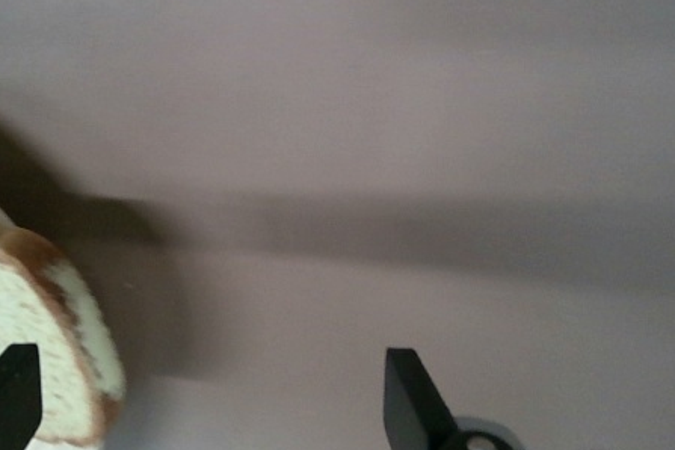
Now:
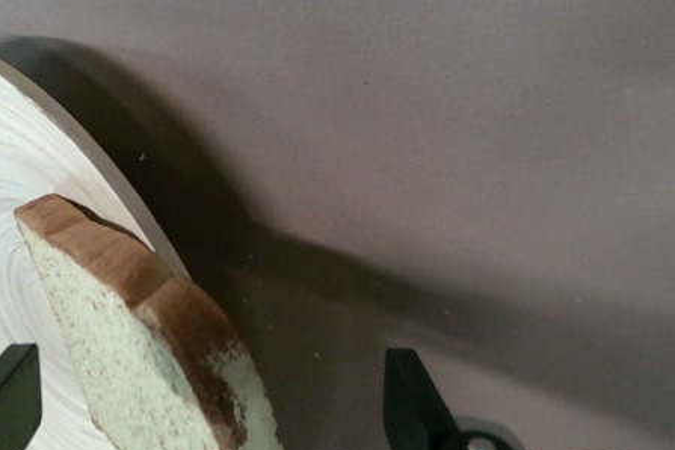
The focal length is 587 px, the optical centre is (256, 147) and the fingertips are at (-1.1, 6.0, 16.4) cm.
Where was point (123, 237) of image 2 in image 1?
out of view
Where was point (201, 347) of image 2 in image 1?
[38, 265]
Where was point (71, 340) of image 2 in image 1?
out of view
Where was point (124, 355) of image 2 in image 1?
out of view
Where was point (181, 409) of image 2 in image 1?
[30, 318]
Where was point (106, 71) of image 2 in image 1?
out of view
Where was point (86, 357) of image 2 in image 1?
out of view
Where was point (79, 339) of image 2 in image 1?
out of view
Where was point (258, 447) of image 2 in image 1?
[89, 328]
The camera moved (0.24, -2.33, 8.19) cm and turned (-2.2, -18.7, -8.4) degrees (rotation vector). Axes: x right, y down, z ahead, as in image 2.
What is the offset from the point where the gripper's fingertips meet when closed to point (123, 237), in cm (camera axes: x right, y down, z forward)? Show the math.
Match in image 1: out of view, so can't triangulate
Depth ~ 19.3 cm
Right of the camera = (x - centre x) * depth / focal length = (123 - 256) * 19.3 / 587 = -4.4 cm
Down from the camera = (y - centre y) * depth / focal length = (237 - 147) * 19.3 / 587 = 3.0 cm
Offset = (right, down, depth) - fingertips = (-4.4, 3.0, 19.3) - (-1.1, 6.0, 16.4) = (-3.3, -3.0, 2.9) cm
Between the fingers? no
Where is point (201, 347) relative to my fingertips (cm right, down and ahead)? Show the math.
Match in image 1: (38, 265)
Lens distortion: small
With the camera's turn undone = (38, 265) rotated by (2.2, 18.7, 8.4) degrees = (227, 217)
Shift in y = 217 - 347 = -130 px
Pixels from centre = 217 - 147 = 70 px
Depth = (focal length * move down - pixels from centre * move ahead) / shift = (587 * (-2.33) - 70 * 8.19) / (-130) = (-1367.71 - 573.3) / (-130) = -1941.01 / (-130) = 14.9 cm
Right of the camera = (x - centre x) * depth / focal length = (201 - 256) * 14.9 / 587 = -1.4 cm
Down from the camera = (y - centre y) * depth / focal length = (347 - 147) * 14.9 / 587 = 5.1 cm
Offset = (right, down, depth) - fingertips = (-1.4, 5.1, 14.9) - (-1.1, 6.0, 16.4) = (-0.3, -0.9, -1.5) cm
Between the fingers? maybe
